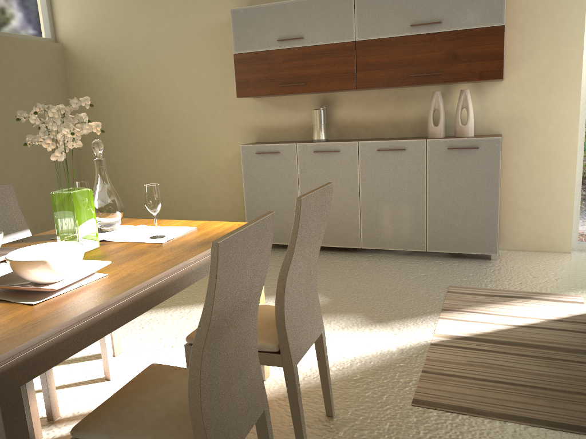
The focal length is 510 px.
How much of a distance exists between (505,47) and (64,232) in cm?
371

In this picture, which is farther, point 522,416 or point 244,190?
point 244,190

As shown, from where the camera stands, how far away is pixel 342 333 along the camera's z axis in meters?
3.00

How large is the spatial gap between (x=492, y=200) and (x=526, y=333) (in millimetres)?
1518

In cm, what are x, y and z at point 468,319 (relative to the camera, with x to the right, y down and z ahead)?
(107, 61, 309)

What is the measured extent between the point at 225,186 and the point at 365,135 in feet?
5.26

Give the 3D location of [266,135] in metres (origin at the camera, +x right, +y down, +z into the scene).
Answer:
(-0.26, -0.84, 5.10)

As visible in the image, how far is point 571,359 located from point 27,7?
598cm

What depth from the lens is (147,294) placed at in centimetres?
165

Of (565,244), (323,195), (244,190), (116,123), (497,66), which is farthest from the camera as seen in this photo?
(116,123)

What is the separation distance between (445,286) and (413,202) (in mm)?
921

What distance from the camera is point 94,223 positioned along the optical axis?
6.75 feet

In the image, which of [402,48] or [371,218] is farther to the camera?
[371,218]

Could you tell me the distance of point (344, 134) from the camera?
4.80m

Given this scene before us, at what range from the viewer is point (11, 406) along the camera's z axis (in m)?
1.19

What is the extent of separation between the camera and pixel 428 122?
4.31 m

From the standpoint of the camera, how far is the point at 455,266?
163 inches

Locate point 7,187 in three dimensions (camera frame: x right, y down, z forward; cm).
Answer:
(-144, -16, 256)

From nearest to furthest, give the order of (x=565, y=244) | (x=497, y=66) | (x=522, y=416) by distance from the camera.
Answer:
(x=522, y=416)
(x=497, y=66)
(x=565, y=244)

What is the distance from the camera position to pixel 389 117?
4615mm

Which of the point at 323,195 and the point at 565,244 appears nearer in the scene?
the point at 323,195

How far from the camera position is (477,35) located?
390 cm

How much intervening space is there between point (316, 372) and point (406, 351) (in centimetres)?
52
